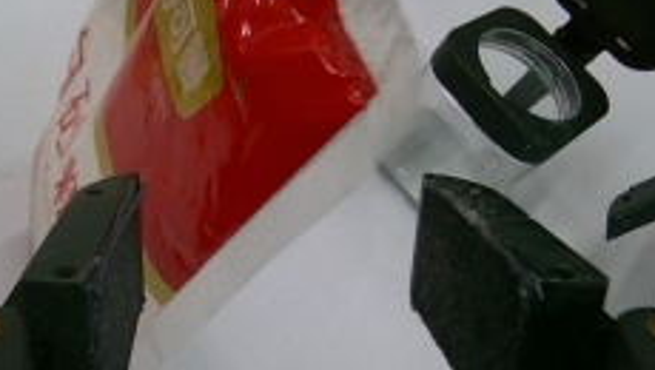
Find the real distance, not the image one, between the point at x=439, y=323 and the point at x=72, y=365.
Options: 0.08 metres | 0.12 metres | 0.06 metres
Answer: 0.06 metres
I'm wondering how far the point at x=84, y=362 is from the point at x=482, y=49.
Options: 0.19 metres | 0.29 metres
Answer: 0.29 metres
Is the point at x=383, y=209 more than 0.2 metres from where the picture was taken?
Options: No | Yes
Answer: Yes
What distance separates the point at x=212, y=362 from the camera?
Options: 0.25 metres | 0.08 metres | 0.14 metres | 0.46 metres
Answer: 0.25 metres
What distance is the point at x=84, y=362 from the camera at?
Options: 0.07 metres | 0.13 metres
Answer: 0.07 metres
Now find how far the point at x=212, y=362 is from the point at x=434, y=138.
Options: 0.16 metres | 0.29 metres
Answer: 0.16 metres
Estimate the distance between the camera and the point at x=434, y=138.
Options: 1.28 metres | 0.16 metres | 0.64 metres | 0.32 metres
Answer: 0.32 metres
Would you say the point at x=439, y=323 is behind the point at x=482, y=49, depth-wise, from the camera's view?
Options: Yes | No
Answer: No
